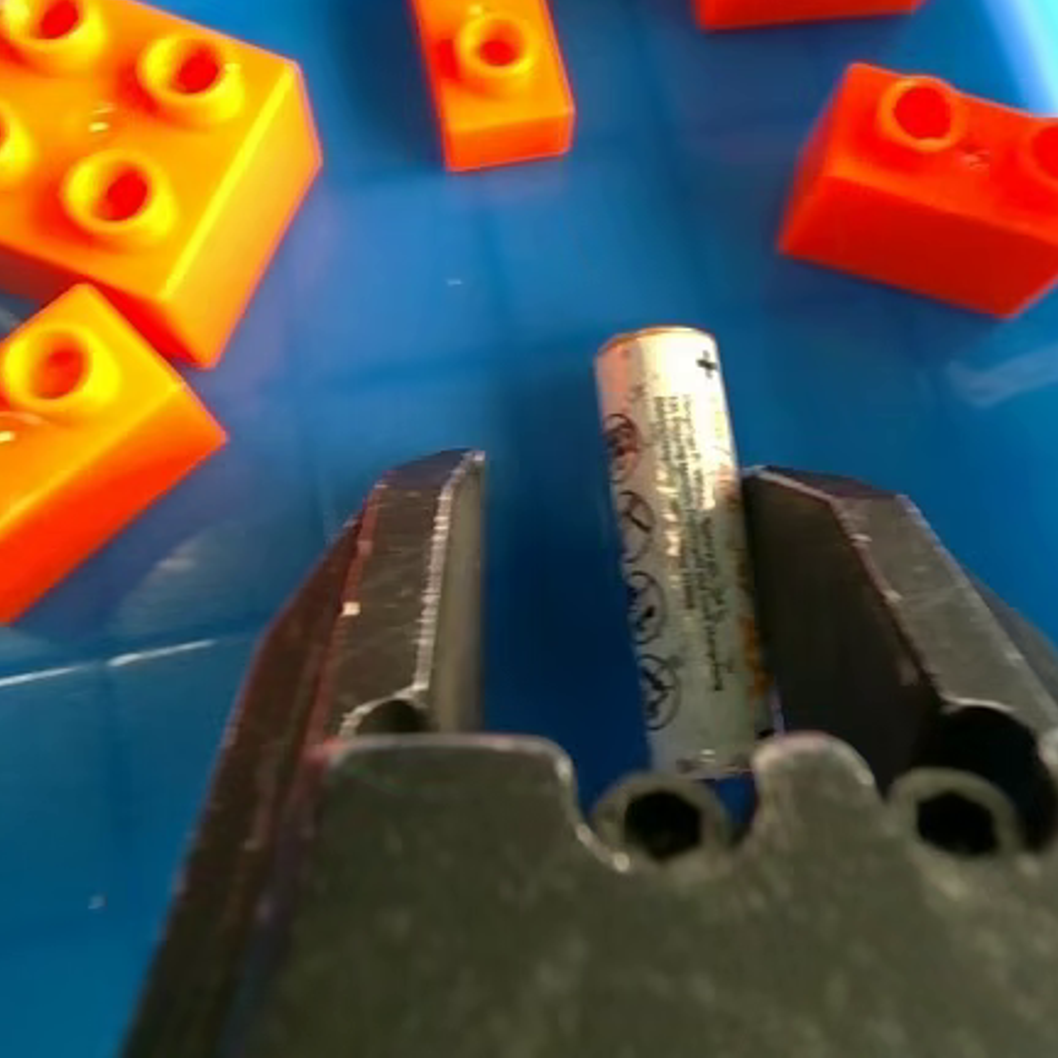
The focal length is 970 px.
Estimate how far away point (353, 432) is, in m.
0.109
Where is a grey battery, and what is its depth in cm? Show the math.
Position in the image: (667, 569)
Opposite edges: (650, 328), (719, 773)
Size in the image = sqrt((719 - 650)^2 + (773 - 328)^2) = 450 px
Real size: about 5.0 cm
Distance = focal length * real size / size in the image = 970 * 5.0 / 450 = 10.8 cm
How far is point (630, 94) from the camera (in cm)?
12.4
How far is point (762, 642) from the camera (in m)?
0.106
